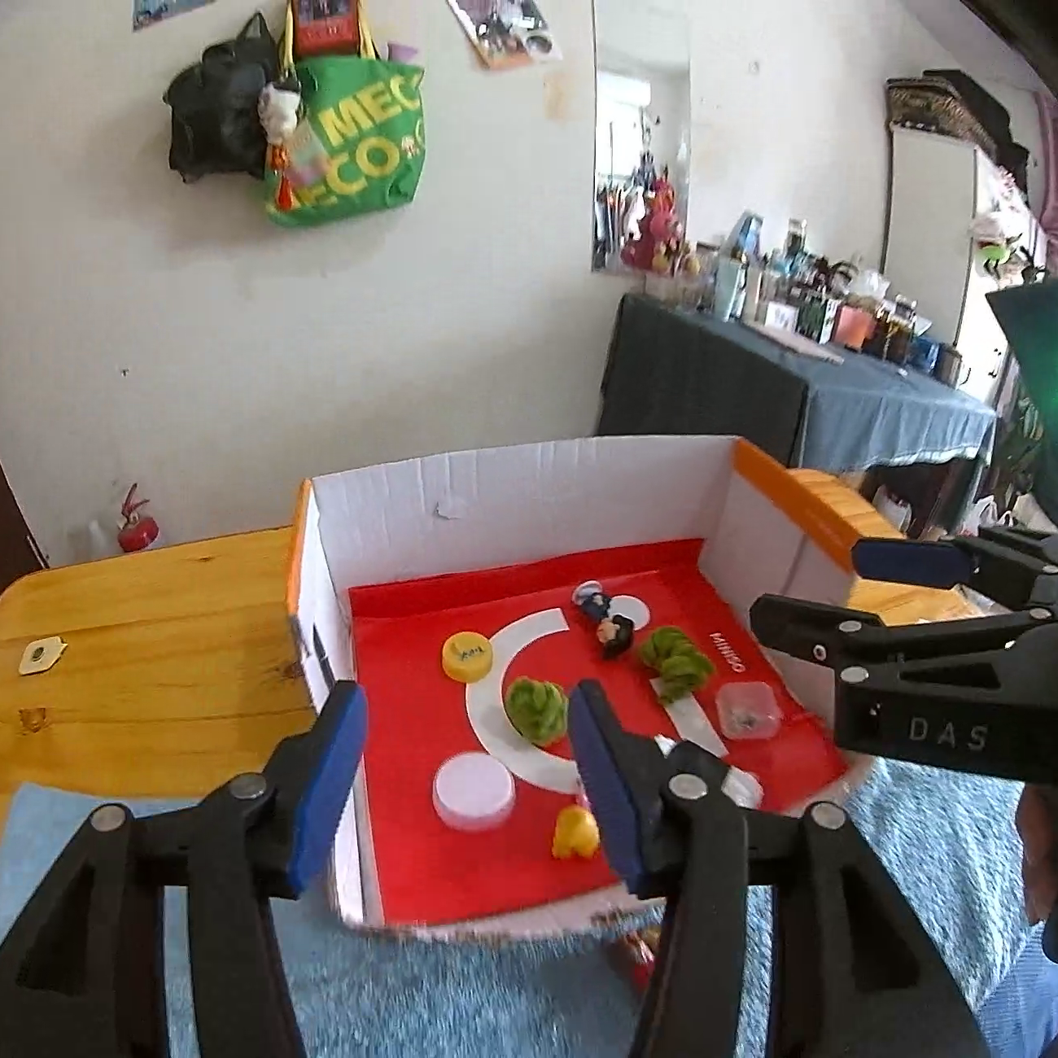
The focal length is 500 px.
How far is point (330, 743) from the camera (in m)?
0.091
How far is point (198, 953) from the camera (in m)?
0.041
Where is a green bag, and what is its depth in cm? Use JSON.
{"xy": [352, 155], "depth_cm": 71.6}
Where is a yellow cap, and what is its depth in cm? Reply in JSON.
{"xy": [468, 656], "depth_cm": 28.4}
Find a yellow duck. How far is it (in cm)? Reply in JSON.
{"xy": [576, 832], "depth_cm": 19.0}
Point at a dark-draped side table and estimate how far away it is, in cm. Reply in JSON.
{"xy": [792, 391], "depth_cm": 69.3}
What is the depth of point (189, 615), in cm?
33.9
